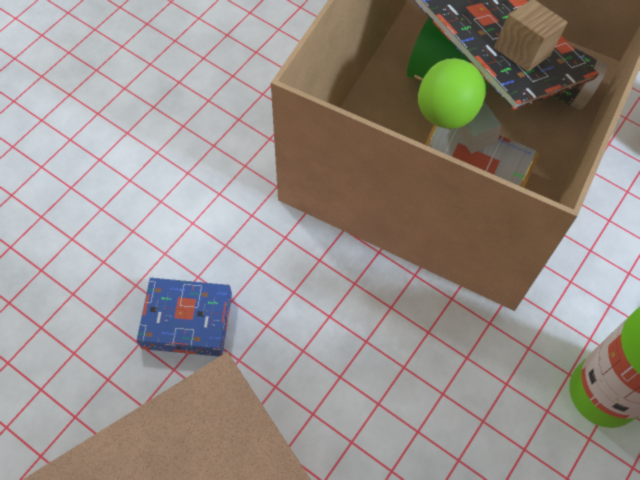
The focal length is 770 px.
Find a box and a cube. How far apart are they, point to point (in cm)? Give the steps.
Box: pixel (185, 317), depth ≈ 81.3 cm
Cube: pixel (530, 34), depth ≈ 77.8 cm
Gap in the image plane ≈ 45.8 cm
Depth gap = 81.3 − 77.8 = 3.5 cm
Total distance = √(gap in the image plane² + depth gap²) = √(45.8² + 3.5²) = 45.9 cm
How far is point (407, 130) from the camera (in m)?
0.957
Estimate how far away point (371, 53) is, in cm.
99.6
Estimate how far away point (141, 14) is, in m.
1.038
